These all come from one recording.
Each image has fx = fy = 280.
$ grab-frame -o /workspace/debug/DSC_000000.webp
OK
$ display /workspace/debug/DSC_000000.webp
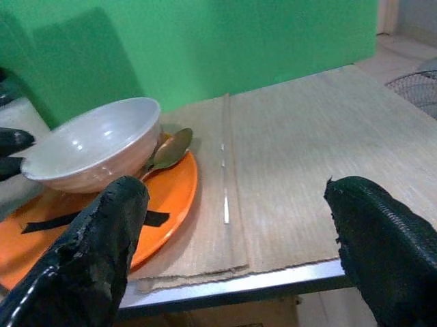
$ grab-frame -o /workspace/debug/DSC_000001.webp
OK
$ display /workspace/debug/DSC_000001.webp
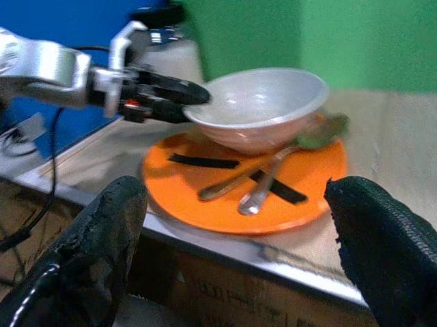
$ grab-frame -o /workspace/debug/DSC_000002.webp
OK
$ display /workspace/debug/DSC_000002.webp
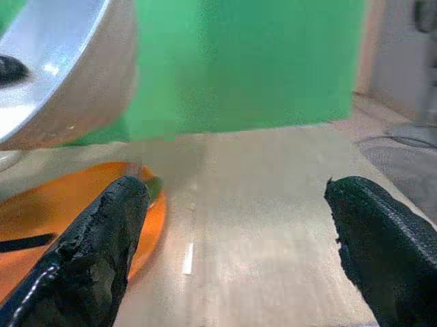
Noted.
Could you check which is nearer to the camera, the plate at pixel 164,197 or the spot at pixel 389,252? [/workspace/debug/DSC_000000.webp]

the spot at pixel 389,252

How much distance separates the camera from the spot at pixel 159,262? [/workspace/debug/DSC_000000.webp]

approx. 9 inches

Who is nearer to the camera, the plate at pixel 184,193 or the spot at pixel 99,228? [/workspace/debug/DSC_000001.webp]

the spot at pixel 99,228

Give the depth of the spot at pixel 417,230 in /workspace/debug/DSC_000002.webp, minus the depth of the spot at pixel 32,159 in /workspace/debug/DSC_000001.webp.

-16 inches

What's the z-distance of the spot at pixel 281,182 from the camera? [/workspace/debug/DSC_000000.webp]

approx. 11 inches

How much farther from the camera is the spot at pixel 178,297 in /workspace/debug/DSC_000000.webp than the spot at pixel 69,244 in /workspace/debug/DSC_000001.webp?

6 inches

